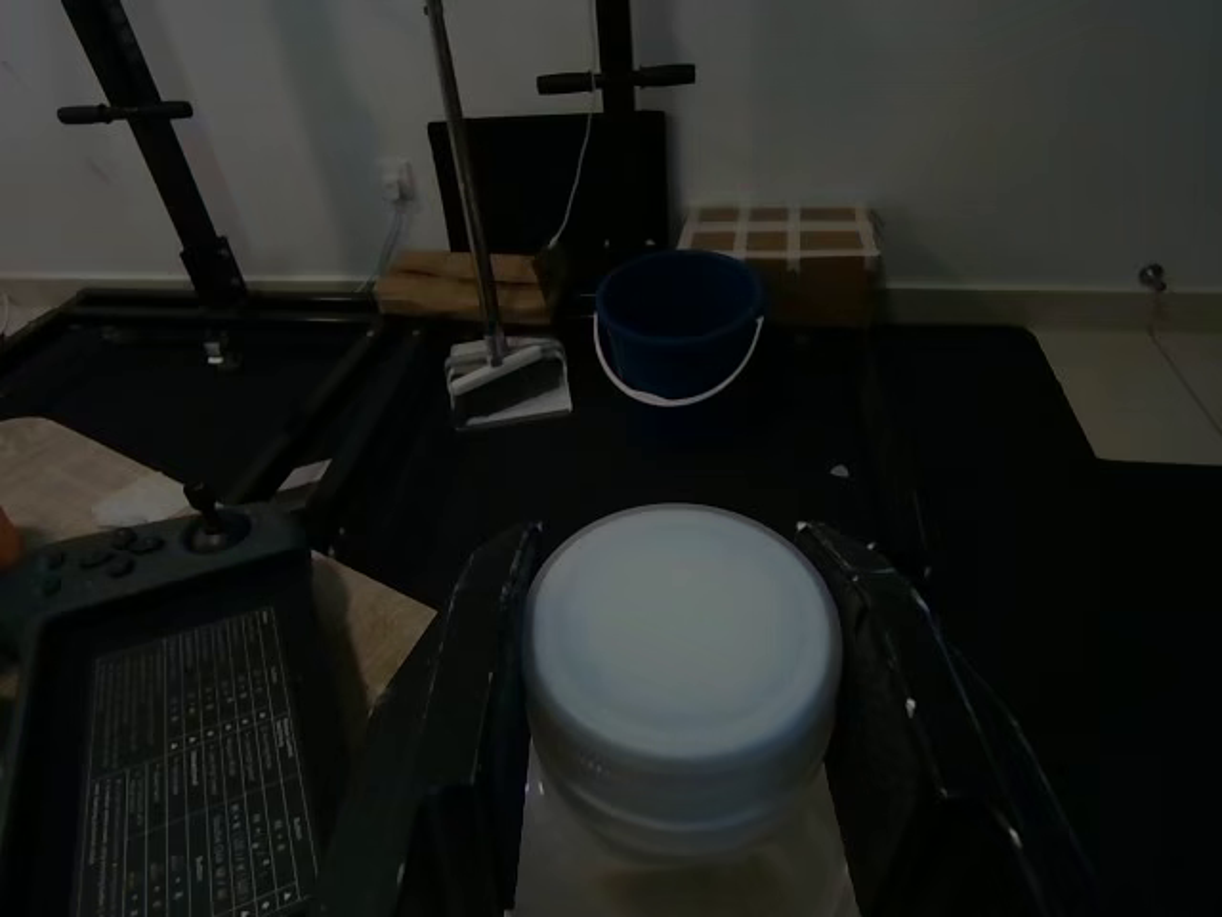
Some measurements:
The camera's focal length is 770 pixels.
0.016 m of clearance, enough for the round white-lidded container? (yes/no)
no

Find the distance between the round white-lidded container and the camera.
0.080 m

